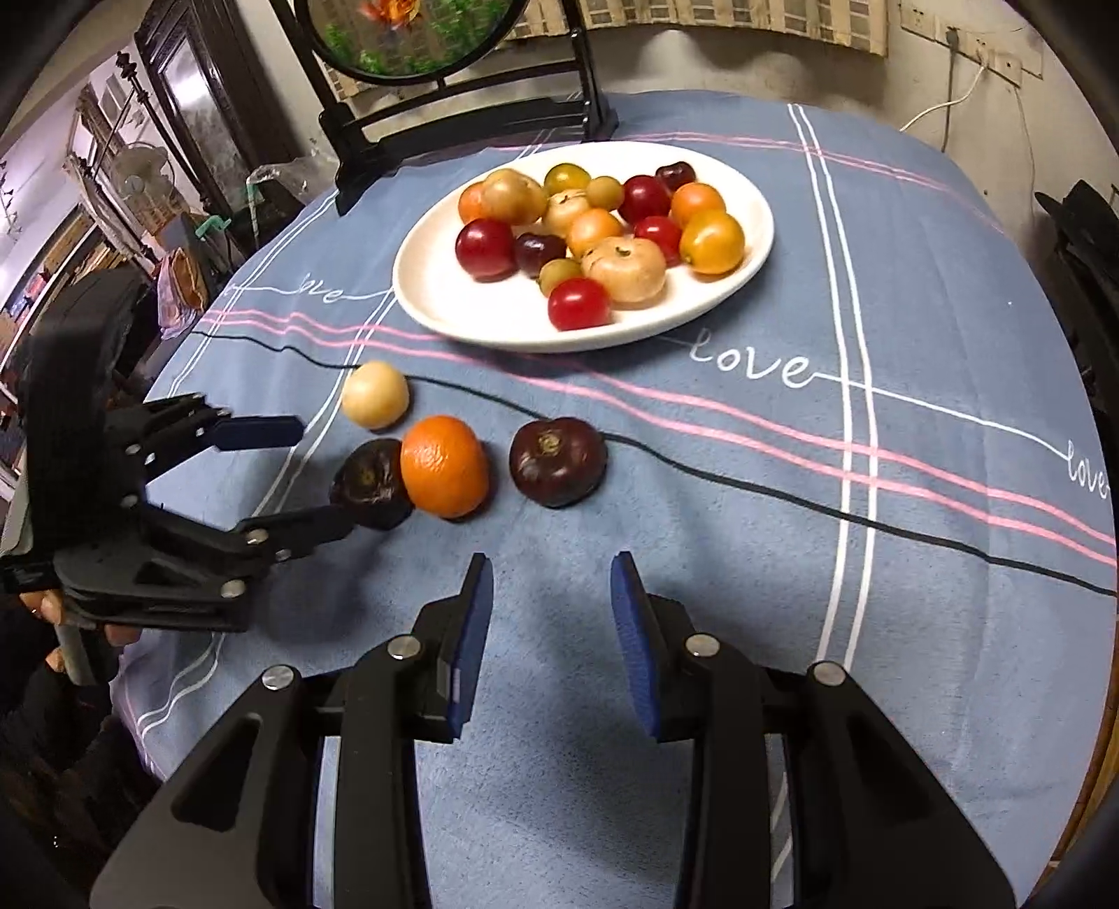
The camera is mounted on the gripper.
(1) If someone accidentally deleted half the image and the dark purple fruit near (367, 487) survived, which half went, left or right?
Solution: right
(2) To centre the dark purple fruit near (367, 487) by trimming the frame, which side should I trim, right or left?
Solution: right
